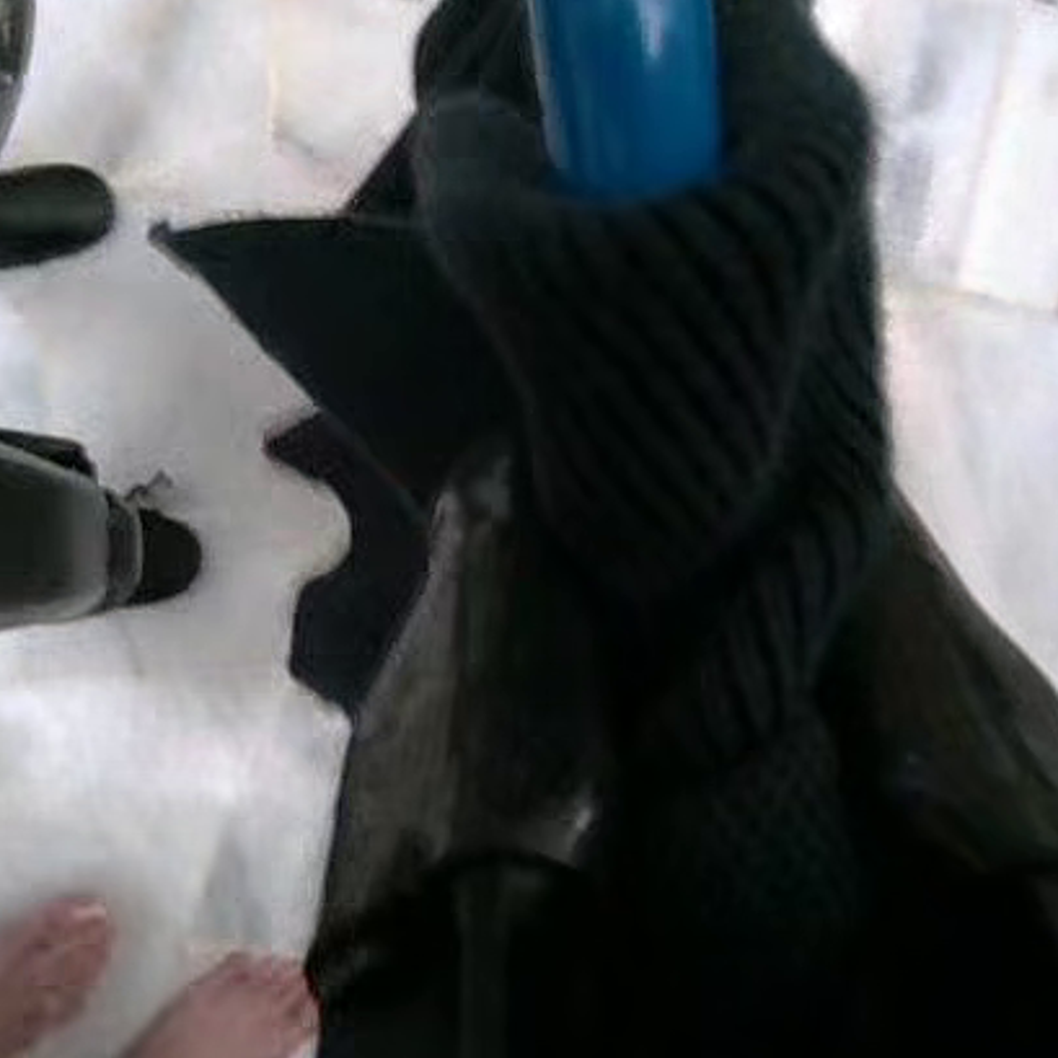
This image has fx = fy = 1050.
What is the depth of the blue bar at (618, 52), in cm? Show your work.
True size ≈ 1.1 cm
Edge pixels: (535, 59), (715, 44)
Size in the image = √((715 - 535)² + (59 - 44)²) = 181 px
Depth = focal length · true size / size in the image = 1050 · 1.1 / 181 = 6.4 cm
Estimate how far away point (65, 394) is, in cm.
76.1
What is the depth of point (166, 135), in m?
0.79
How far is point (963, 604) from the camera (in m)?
0.07
